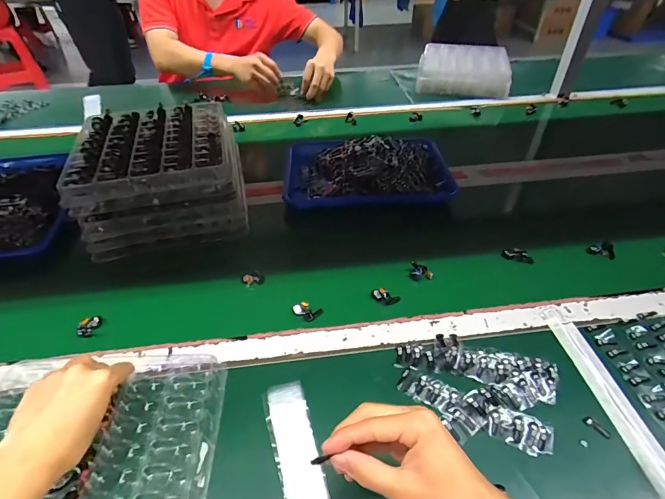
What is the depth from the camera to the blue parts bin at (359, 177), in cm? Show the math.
Opposite edges: (284, 189), (455, 180)
Actual span across the view ≈ 35.4 cm
Span in pixels = sqrt((455 - 284)^2 + (189 - 180)^2) = 171 px
Focal length ≈ 380 px
Depth = focal length * actual span / span in pixels = 380 * 35.4 / 171 = 78.7 cm
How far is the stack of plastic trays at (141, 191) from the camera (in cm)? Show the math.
Opposite edges: (59, 196), (240, 160)
Actual span across the view ≈ 33.8 cm
Span in pixels = sqrt((240 - 59)^2 + (196 - 160)^2) = 185 px
Depth = focal length * actual span / span in pixels = 380 * 33.8 / 185 = 69.4 cm
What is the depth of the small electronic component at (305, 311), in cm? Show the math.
Opposite edges: (293, 305), (318, 316)
Actual span across the view ≈ 3.9 cm
Span in pixels = sqrt((318 - 293)^2 + (316 - 305)^2) = 27 px
Depth = focal length * actual span / span in pixels = 380 * 3.9 / 27 = 54.9 cm
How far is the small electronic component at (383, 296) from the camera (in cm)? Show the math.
Opposite edges: (372, 290), (396, 303)
Actual span across the view ≈ 4.0 cm
Span in pixels = sqrt((396 - 372)^2 + (303 - 290)^2) = 27 px
Depth = focal length * actual span / span in pixels = 380 * 4.0 / 27 = 56.3 cm
